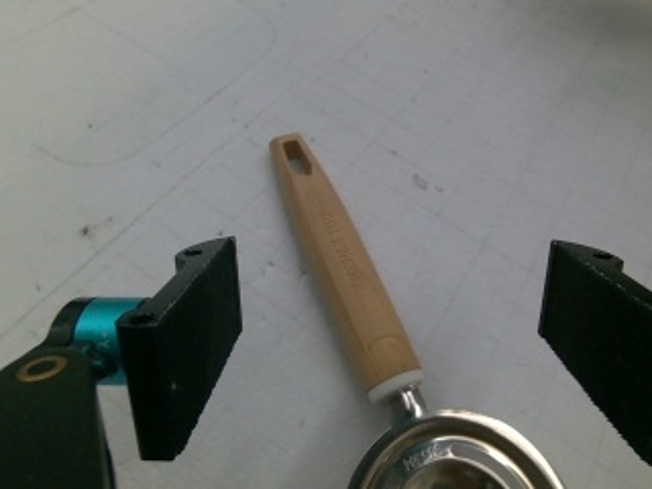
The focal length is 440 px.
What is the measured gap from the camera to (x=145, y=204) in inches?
7.49

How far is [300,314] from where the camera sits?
0.172 meters

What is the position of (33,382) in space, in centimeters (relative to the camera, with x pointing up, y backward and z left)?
(-1.9, -6.2, 4.0)

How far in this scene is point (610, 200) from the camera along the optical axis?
21.9 cm

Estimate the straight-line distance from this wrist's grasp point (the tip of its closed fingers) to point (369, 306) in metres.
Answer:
0.046

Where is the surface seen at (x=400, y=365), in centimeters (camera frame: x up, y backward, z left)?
(-4.0, -14.5, -2.5)

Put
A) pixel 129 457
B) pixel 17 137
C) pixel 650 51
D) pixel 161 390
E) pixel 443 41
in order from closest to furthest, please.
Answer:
pixel 161 390 → pixel 129 457 → pixel 17 137 → pixel 443 41 → pixel 650 51

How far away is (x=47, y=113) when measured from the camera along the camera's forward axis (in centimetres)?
21.0

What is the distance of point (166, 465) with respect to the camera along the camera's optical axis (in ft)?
0.467

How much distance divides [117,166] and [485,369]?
17.8 cm

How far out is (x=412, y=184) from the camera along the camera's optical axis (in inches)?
8.30

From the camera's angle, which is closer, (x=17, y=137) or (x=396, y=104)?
(x=17, y=137)

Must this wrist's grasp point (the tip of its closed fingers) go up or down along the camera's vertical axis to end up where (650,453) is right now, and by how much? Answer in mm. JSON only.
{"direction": "down", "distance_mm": 26}

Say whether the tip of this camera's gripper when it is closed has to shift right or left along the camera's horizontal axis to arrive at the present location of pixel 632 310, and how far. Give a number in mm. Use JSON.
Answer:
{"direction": "right", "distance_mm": 37}

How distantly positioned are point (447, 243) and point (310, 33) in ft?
0.504

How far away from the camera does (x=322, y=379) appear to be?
160 mm

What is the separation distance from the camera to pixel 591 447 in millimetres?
157

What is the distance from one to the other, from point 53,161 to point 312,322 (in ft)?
0.436

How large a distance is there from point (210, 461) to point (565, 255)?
123mm

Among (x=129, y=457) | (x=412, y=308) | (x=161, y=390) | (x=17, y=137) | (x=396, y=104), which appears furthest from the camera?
(x=396, y=104)

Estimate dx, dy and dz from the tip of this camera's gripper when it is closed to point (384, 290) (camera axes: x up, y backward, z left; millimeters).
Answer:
(-10, -51, -6)

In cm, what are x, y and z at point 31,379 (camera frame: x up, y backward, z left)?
(-1.9, -6.2, 4.0)

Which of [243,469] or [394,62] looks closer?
[243,469]

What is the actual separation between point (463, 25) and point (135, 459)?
0.968 feet

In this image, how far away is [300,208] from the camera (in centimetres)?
18.2

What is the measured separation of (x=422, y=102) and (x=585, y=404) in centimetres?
16.6

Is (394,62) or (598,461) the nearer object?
(598,461)
